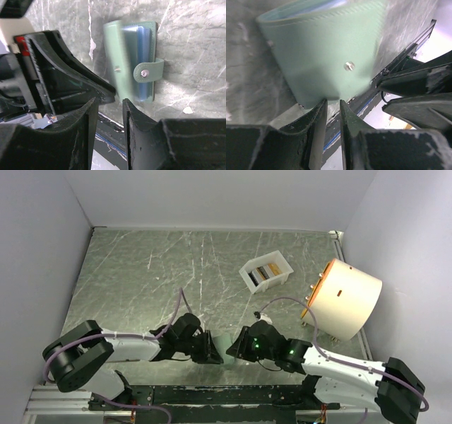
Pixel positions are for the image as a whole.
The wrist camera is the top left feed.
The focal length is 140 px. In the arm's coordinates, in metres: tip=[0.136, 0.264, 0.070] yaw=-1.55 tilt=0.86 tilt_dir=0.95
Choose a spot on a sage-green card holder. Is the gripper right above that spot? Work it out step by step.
Sage-green card holder: at (129, 60)
Where the gripper would land: (135, 87)
Gap right in the picture ≈ -0.010 m
Gap up in the picture ≈ 0.034 m
Picture right, in the arm's axes = (cos(yaw), sin(yaw)) = (cos(-1.55), sin(-1.55)) = (0.021, -1.000)
Picture up, in the arm's axes = (-sin(yaw), cos(yaw)) = (1.000, 0.021)
Move = gap right × picture right + gap up × picture up = -0.010 × (0.021, -1.000) + 0.034 × (1.000, 0.021) = (0.034, 0.011) m
Target = tip + move = (0.136, 0.264) + (0.034, 0.011) = (0.170, 0.275) m
Distance to move = √(0.034² + 0.011²) = 0.036 m
Lined up (within 0.02 m)? 0.036 ≥ 0.02, so no
